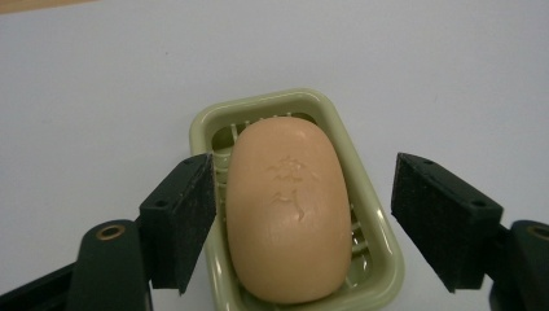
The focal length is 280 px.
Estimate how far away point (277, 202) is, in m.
0.121
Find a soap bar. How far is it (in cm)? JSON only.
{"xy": [286, 204], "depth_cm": 12.0}
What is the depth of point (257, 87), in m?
0.212
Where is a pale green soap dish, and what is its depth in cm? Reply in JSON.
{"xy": [370, 288], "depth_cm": 12.0}
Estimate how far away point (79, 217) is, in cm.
16.4
